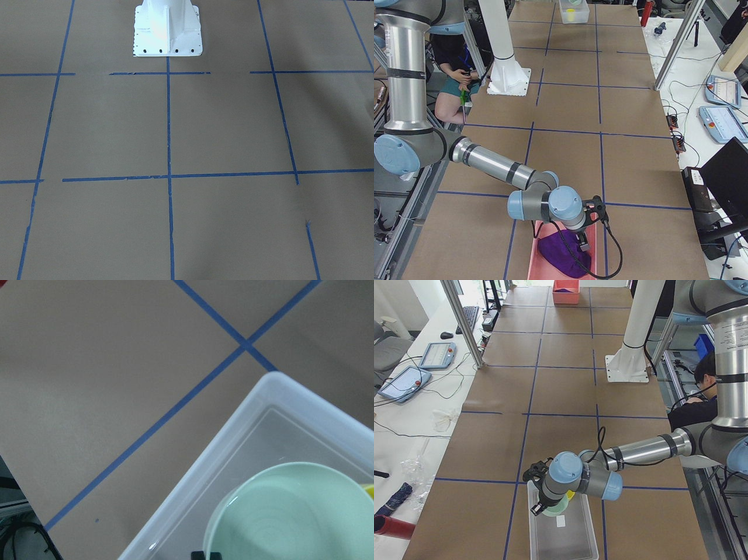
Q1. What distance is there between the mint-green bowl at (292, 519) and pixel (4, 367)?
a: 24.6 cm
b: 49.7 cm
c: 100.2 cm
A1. b: 49.7 cm

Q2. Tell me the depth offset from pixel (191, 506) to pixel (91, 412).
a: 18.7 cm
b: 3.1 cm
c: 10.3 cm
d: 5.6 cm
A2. d: 5.6 cm

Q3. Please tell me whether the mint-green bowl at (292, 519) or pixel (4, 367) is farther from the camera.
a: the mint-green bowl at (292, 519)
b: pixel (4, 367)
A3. b: pixel (4, 367)

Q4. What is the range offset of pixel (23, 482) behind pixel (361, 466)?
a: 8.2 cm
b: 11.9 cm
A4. b: 11.9 cm

